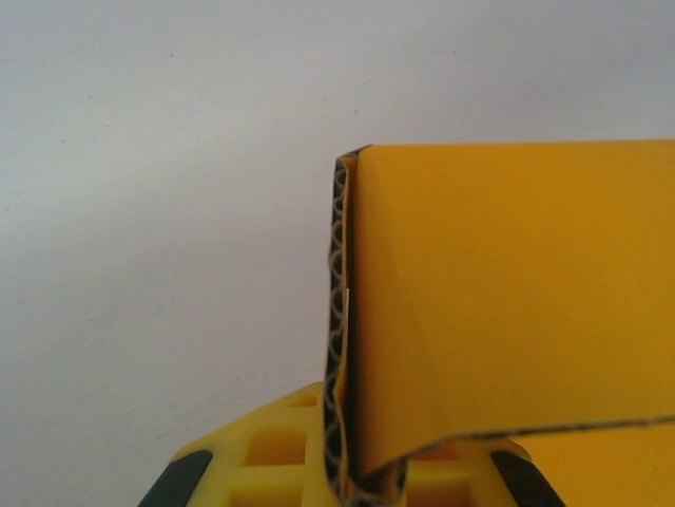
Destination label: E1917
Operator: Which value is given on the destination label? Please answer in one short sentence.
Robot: The destination label gives the value E1917.
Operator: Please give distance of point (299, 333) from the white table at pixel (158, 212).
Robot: 8 cm
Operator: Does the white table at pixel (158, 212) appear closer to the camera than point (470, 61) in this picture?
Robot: Yes
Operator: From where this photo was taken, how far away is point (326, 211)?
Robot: 18 cm
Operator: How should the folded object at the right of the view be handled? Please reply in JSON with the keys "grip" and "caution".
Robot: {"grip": "Hold it gently but securely by its edge.", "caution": "Avoid squeezing hard, as the material could be crushed or creased."}
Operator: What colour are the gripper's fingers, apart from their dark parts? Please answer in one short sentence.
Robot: The gripper's fingers are yellow.
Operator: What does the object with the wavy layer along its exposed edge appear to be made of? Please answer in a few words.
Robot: Corrugated cardboard
